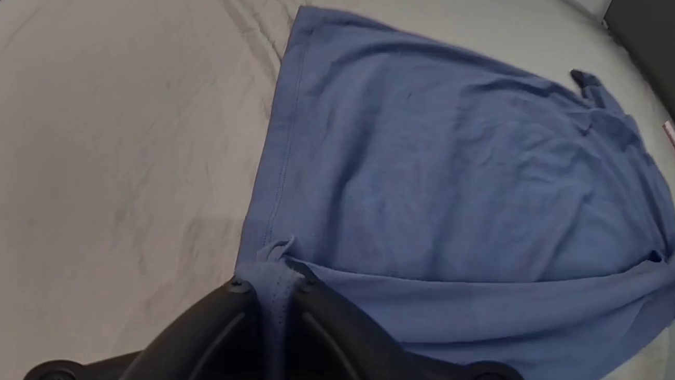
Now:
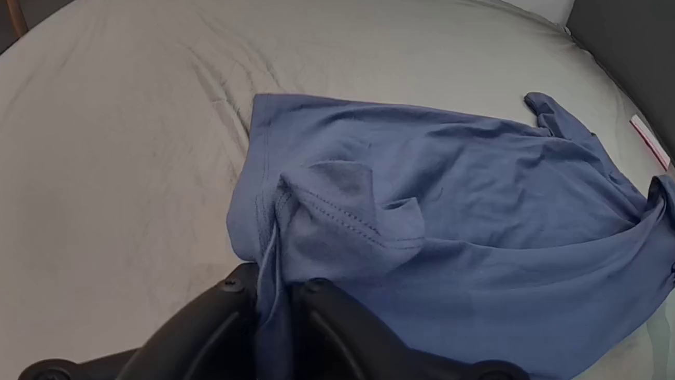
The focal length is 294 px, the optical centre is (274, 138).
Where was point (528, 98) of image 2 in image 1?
[574, 72]
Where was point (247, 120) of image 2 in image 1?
[282, 49]
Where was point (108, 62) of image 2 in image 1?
out of view
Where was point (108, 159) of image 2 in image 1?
[111, 89]
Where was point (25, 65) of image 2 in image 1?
[32, 0]
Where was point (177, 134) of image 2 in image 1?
[196, 63]
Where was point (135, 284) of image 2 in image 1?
[128, 243]
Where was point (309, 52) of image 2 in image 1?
out of view
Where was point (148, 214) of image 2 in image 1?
[153, 154]
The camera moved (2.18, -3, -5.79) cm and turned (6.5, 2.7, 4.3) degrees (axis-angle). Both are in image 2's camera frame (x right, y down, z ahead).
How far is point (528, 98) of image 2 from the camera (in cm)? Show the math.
In image 1: (574, 72)
Lens distortion: too large to triangulate
Depth ≈ 41.8 cm
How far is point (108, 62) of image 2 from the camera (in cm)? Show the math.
In image 1: out of view, so can't triangulate
Depth ≈ 44.6 cm
